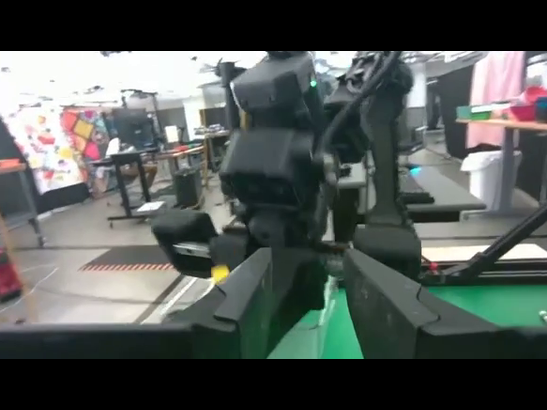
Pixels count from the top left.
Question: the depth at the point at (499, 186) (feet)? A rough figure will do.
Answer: Approximately 10 ft

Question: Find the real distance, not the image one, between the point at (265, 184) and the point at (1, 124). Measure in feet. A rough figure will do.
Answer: Approximately 18 ft

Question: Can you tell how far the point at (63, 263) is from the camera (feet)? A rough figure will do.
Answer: Approximately 10 ft

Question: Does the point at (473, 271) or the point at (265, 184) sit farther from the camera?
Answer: The point at (473, 271)

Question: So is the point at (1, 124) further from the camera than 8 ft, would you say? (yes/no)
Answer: Yes

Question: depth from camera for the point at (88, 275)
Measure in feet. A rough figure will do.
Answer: Approximately 9 ft

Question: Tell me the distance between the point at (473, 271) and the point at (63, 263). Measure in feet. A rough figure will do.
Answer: Approximately 12 ft

